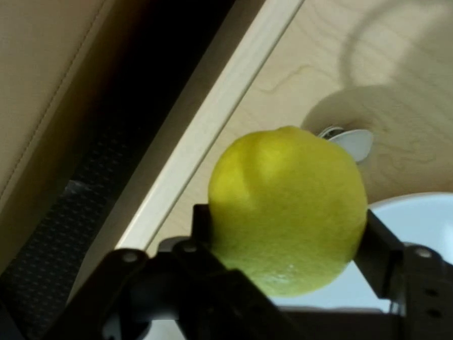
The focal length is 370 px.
Can you estimate how wide the small rounded bright yellow lemon actually is? Tell me briefly. Something like 6.4cm.
